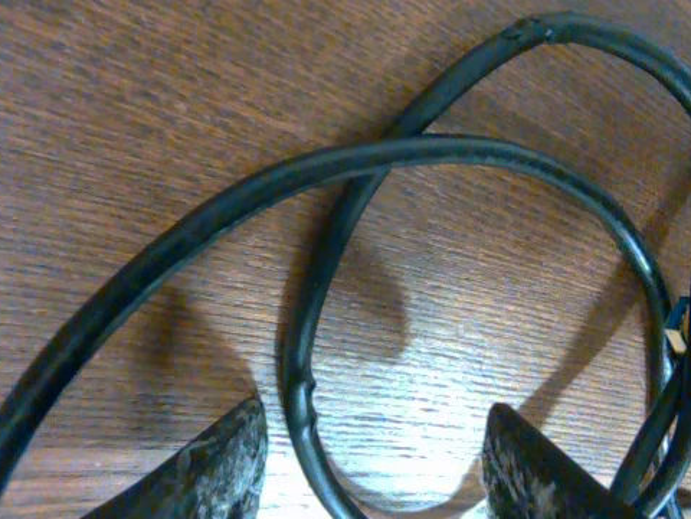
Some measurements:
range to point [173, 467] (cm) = 6.7
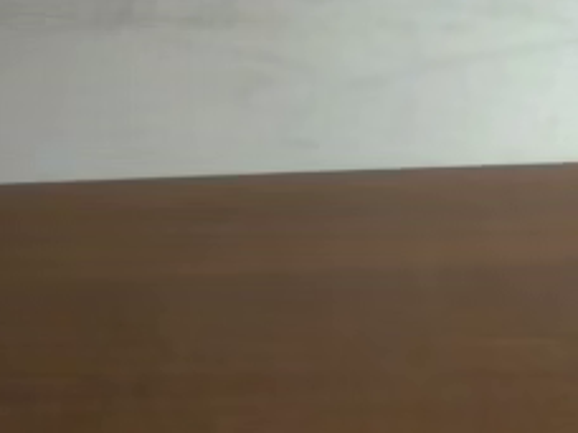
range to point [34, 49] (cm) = 60.6
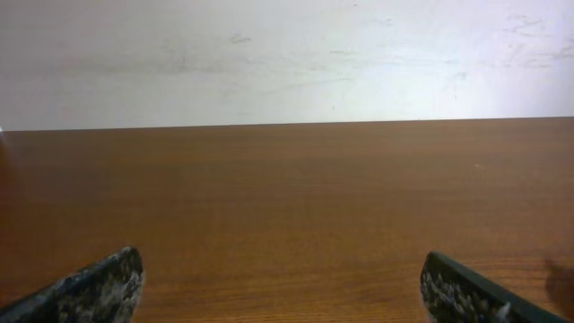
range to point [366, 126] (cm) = 61.3
